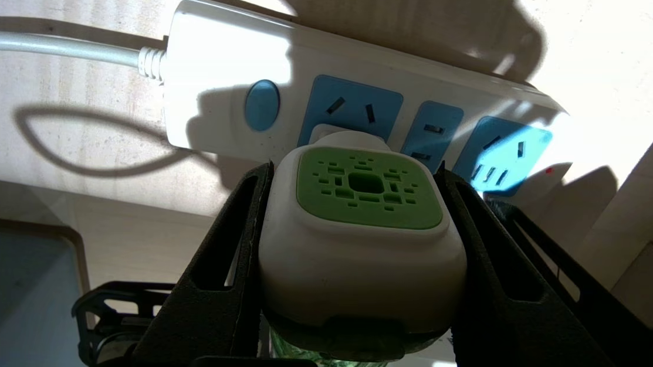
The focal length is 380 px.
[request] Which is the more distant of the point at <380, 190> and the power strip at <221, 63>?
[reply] The power strip at <221, 63>
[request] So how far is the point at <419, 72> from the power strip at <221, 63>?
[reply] Approximately 2.8 in
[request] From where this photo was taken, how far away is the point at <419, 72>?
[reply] Approximately 5.4 in
